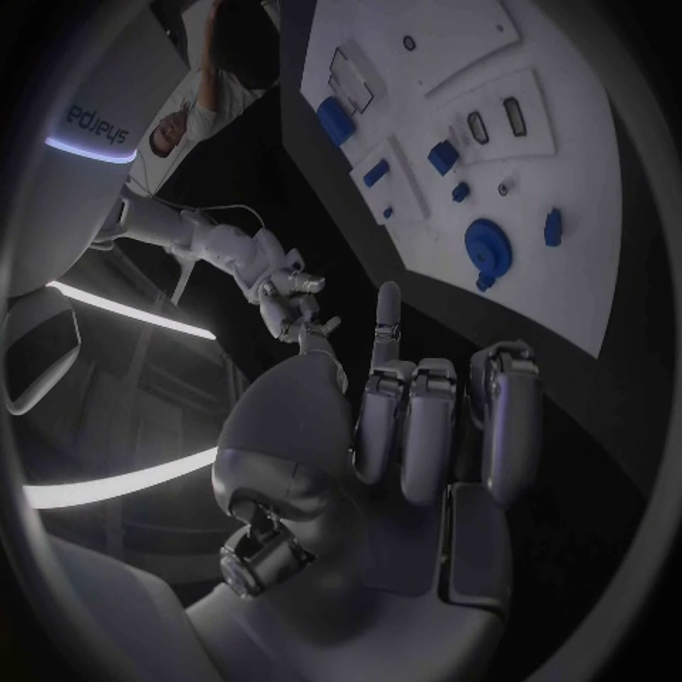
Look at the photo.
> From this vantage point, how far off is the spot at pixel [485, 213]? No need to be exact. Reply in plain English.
I'd estimate 0.16 m.
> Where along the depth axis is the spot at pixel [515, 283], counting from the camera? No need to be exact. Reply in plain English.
It's about 0.17 m away.
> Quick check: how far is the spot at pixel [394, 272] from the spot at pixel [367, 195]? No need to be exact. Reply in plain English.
0.24 m
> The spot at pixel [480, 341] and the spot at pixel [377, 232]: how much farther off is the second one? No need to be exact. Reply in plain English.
0.12 m.
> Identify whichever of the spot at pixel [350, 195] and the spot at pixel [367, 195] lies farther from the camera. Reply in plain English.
The farther one is the spot at pixel [350, 195].
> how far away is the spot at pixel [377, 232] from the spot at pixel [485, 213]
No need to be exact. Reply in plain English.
About 0.33 m apart.
